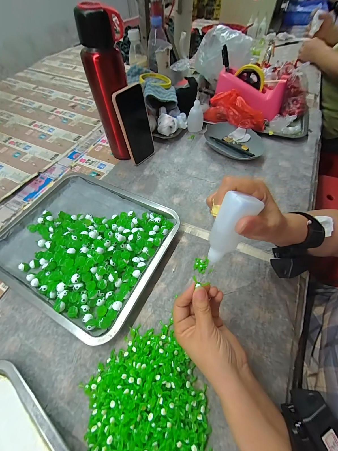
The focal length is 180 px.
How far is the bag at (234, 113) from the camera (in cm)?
51.1
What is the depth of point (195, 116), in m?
0.515
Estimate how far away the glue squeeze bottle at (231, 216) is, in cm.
18.7
